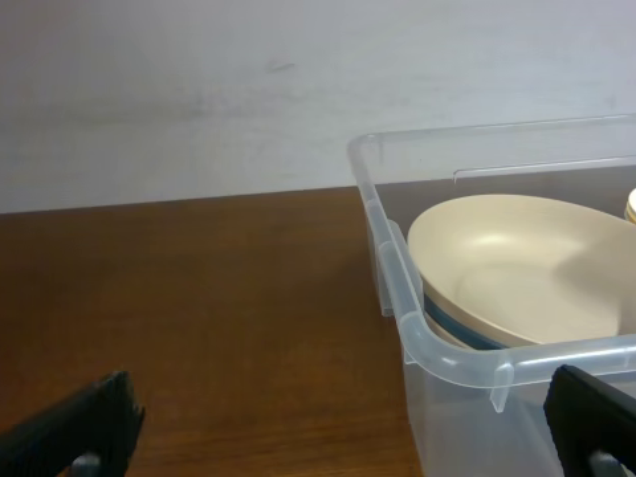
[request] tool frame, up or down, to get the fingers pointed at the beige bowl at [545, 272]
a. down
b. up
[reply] a. down
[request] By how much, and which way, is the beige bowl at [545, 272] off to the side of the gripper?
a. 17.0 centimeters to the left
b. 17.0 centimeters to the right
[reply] b. 17.0 centimeters to the right
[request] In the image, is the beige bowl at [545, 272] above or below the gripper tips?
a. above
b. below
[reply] a. above
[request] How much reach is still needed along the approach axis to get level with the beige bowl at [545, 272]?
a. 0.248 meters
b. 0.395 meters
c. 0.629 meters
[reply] a. 0.248 meters
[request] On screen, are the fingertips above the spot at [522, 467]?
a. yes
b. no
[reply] a. yes
